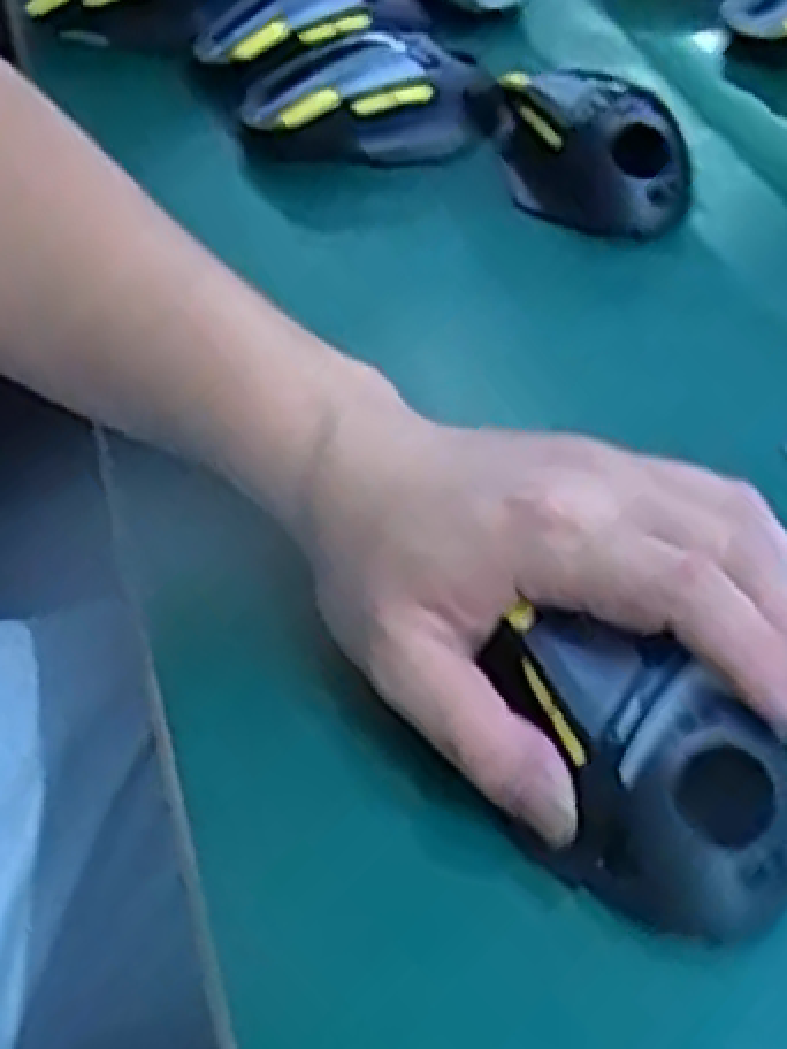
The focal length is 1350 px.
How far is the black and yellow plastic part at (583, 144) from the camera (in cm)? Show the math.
Opposite edges: (499, 152), (688, 152)
Real size ≈ 8.4 cm
Size in the image = 688 - 499 = 189 px
Distance from the camera = focal length * real size / size in the image = 1350 * 8.4 / 189 = 60.0 cm
